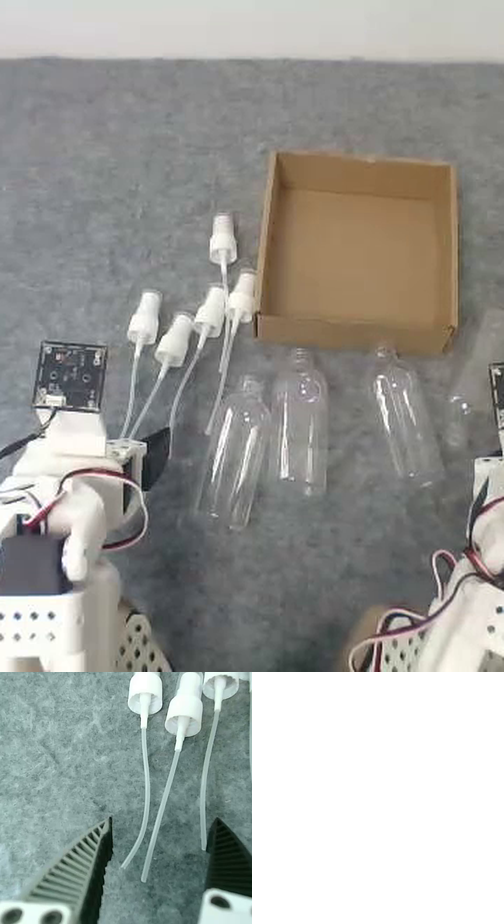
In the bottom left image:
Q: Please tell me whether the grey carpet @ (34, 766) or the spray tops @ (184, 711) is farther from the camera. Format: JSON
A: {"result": "grey carpet"}
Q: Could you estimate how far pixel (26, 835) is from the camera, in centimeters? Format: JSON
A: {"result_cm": 14.9}
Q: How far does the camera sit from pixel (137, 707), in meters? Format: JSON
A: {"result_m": 0.153}
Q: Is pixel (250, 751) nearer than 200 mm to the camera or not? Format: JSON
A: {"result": true}
